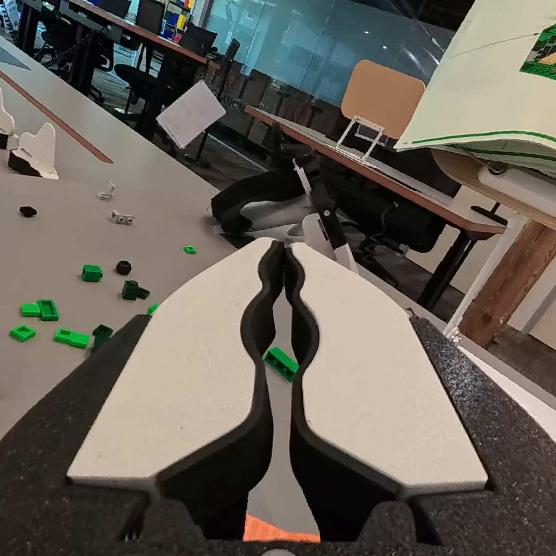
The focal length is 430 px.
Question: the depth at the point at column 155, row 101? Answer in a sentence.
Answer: The camera is separated from the point at column 155, row 101 by 3.06 meters.

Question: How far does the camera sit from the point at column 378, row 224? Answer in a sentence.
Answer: Measured from the camera, the point at column 378, row 224 is 1.75 meters away.

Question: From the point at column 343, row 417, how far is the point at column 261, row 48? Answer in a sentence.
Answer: The vector from the point at column 343, row 417 to the point at column 261, row 48 has a length of 5.60 meters.

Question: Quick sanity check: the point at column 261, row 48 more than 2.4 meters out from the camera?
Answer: Yep.

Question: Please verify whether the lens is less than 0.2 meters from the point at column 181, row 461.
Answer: Yep.

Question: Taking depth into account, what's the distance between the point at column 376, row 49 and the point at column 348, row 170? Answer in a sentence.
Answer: The distance of the point at column 376, row 49 from the point at column 348, row 170 is about 2.86 meters.

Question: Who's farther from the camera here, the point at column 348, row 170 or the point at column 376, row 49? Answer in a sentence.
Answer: Given the point at column 348, row 170 and the point at column 376, row 49, the farther one from the lens is the point at column 376, row 49.

